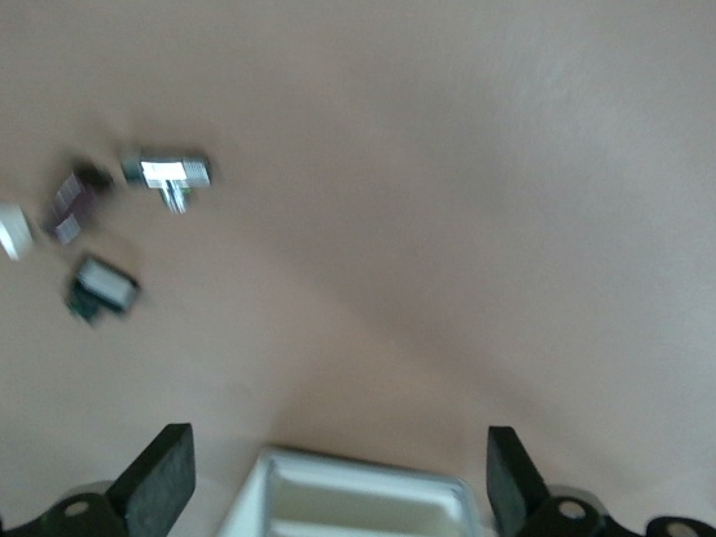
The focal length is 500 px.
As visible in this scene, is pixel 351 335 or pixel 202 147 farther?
pixel 351 335

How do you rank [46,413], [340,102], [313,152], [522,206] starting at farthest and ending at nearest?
[46,413] → [522,206] → [313,152] → [340,102]

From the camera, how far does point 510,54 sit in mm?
327

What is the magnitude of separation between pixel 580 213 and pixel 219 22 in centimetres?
30.9

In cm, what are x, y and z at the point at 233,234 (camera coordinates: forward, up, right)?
(41.1, 2.8, -10.2)

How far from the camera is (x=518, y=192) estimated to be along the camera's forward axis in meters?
0.39

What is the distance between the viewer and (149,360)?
1.650ft

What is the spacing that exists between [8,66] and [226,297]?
23.0 cm

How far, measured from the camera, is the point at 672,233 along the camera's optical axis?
0.42 m

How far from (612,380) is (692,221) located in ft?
0.71

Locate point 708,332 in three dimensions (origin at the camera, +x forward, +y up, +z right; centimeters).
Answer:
(50.7, -6.7, 36.7)

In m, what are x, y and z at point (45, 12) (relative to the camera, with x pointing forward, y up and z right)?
(0.304, 0.156, -0.190)

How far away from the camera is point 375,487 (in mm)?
632

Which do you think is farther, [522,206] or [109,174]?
[522,206]

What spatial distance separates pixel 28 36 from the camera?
1.025 feet

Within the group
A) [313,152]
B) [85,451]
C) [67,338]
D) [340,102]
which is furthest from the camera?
[85,451]

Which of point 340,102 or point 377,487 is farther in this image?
point 377,487

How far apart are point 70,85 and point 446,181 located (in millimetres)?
271

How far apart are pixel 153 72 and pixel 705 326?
556mm

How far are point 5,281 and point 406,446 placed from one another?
460 mm

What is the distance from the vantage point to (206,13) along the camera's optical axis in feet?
1.01

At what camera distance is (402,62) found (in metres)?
0.33

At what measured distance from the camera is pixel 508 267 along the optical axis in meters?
0.44
